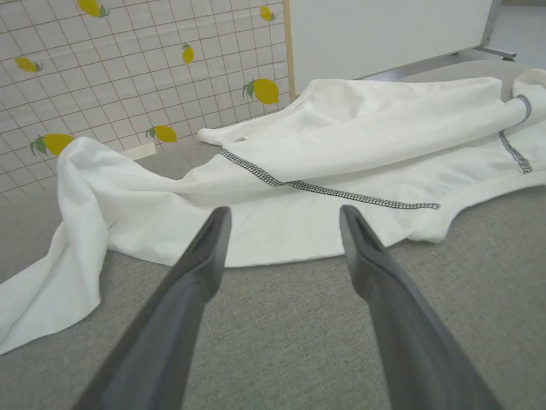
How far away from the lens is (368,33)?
108.4 centimetres

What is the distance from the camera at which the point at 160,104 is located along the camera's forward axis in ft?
2.570

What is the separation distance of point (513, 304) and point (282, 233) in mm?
159

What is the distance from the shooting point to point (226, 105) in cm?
86.1

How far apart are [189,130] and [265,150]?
0.677m

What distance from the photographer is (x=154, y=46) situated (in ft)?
2.266

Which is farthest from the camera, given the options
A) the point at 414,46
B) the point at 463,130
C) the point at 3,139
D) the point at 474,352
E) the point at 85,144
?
the point at 414,46

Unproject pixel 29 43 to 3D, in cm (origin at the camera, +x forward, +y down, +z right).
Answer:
(58.8, -36.1, -54.7)

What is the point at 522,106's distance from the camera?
294 millimetres

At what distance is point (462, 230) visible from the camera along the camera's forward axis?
0.211 metres

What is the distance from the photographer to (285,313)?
18.1 centimetres

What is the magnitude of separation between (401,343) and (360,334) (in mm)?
118

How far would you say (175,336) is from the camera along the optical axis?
6.5 cm

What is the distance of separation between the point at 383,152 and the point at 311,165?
71 millimetres

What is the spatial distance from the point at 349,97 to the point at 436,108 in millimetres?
129

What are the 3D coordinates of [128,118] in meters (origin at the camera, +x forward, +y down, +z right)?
(0.771, -0.243, -0.407)

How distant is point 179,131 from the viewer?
85.1cm

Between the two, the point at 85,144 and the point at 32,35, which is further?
the point at 32,35

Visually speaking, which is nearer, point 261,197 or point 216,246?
point 216,246

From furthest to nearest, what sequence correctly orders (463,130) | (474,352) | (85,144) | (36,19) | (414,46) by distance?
(414,46) > (36,19) > (463,130) > (85,144) > (474,352)

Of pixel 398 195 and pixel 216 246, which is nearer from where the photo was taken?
pixel 216 246

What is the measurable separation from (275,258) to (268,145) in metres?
0.115

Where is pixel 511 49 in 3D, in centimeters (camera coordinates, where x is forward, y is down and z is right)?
(137.3, -81.9, 125.4)
